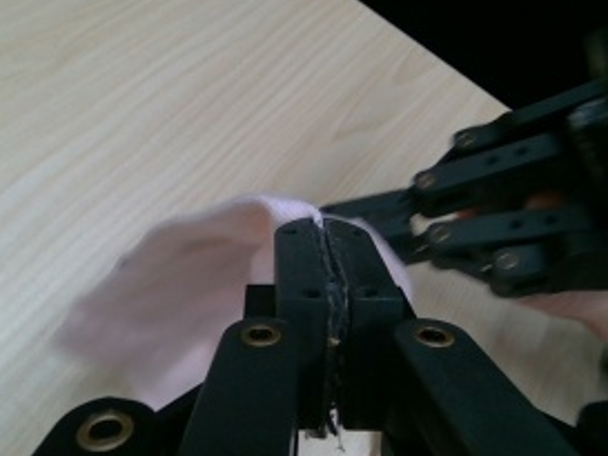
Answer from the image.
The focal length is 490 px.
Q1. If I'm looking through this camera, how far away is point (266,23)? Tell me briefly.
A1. Along the camera's viewing axis, point (266,23) is 0.368 m out.

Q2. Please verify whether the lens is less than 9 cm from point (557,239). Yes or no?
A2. No.

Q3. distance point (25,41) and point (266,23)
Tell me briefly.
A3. Taking depth into account, point (25,41) and point (266,23) are 0.168 m apart.

